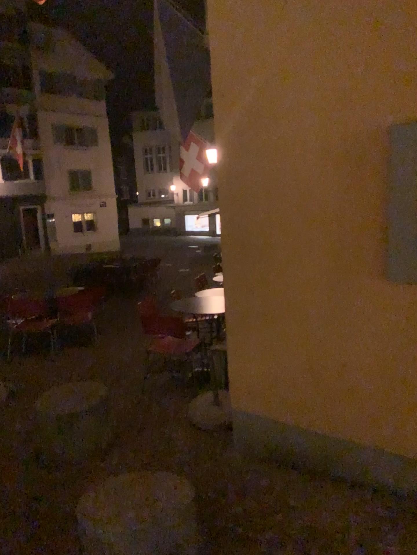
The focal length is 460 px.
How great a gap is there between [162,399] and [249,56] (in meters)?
2.98

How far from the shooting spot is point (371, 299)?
2240 millimetres

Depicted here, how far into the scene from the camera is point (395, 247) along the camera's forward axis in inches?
83.3

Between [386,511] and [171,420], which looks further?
[171,420]

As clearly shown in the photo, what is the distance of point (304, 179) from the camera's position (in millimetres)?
2332

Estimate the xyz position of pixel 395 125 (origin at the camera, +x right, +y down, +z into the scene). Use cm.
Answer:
(83, -65, 203)

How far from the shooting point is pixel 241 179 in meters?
2.55

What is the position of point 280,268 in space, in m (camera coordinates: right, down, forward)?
(0.40, -0.01, 2.50)

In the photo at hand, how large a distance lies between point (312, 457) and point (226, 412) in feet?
3.00

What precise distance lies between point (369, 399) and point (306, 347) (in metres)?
0.41

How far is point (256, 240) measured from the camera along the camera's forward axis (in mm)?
2557

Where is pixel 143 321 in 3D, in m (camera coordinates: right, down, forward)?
(-0.56, 0.43, 3.99)

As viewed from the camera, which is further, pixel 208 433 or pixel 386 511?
pixel 208 433

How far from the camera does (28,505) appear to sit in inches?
104

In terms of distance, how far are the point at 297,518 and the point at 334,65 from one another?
220cm

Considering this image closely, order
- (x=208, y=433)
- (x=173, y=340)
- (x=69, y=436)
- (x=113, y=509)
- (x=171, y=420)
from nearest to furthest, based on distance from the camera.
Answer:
(x=113, y=509) < (x=69, y=436) < (x=208, y=433) < (x=171, y=420) < (x=173, y=340)

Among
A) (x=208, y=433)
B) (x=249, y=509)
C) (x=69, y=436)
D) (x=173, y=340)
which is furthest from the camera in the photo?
(x=173, y=340)

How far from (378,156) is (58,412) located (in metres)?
2.44

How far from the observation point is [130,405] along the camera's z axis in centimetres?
405

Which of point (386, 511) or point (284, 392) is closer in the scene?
point (386, 511)

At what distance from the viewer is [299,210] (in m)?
2.38

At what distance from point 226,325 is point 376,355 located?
35.9 inches

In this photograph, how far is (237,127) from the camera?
8.22ft
